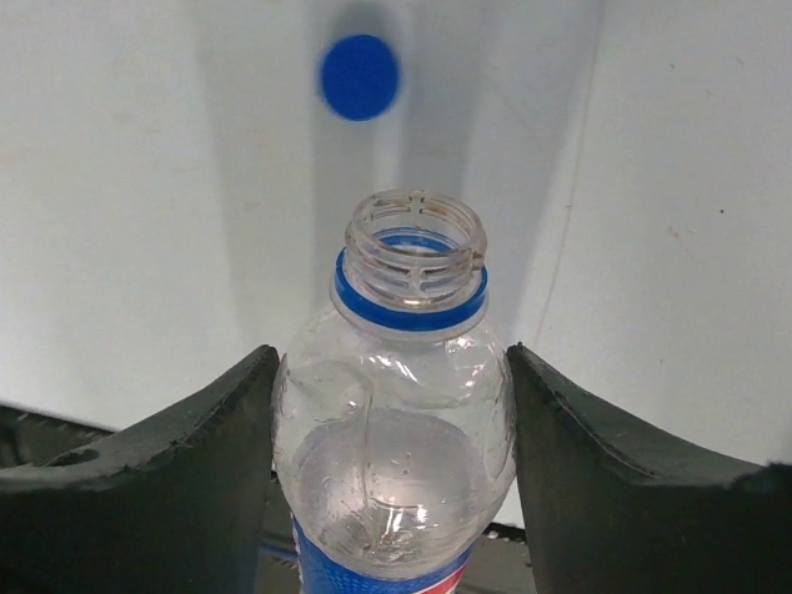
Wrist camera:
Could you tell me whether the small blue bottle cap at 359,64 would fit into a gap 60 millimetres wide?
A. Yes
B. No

A. Yes

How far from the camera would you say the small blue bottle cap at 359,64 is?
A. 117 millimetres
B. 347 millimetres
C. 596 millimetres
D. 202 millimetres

D. 202 millimetres

